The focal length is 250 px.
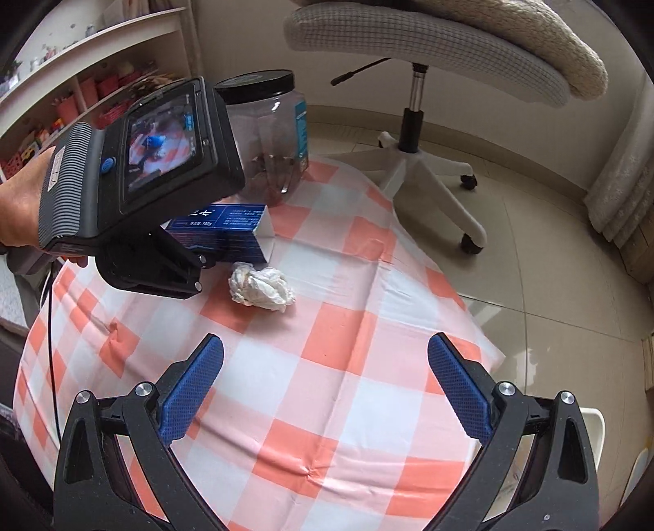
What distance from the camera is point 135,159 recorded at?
91 mm

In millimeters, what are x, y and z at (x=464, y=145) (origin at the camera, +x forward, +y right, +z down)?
(893, 605, -532)

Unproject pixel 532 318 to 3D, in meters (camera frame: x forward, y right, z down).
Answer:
(0.473, 0.522, 0.132)

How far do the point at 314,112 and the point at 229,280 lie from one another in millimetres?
1080

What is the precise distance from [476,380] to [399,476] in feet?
0.457

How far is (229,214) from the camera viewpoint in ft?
0.715

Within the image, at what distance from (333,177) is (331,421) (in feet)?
0.998

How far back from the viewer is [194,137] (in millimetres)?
97

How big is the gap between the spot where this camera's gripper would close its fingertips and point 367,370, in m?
0.084

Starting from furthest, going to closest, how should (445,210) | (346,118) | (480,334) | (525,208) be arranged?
(346,118) → (525,208) → (445,210) → (480,334)

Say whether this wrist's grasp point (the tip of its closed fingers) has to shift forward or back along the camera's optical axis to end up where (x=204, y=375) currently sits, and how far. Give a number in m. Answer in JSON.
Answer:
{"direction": "back", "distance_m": 0.040}

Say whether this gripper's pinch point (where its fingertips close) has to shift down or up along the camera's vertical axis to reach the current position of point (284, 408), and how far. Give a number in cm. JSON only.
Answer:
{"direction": "down", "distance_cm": 7.5}

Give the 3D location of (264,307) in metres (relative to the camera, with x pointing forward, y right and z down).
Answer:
(0.211, -0.054, 0.035)

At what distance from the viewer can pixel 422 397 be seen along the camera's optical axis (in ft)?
0.577

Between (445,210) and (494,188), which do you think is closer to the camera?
(445,210)

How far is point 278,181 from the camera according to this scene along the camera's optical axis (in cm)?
29.3

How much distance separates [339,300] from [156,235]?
0.162 m

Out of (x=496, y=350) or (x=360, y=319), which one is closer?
(x=360, y=319)

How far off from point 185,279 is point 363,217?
0.202 meters

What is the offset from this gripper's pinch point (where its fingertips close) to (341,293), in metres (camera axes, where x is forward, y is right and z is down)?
(0.104, 0.012, -0.012)

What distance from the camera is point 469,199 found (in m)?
0.717

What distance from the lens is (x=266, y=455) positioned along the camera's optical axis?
0.494 feet

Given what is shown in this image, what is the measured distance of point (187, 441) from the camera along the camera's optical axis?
15.2cm

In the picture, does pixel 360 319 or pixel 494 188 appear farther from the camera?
pixel 494 188

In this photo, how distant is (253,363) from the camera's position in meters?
0.197

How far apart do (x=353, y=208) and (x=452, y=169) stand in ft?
1.853

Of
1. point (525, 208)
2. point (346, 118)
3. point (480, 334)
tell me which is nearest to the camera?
point (480, 334)
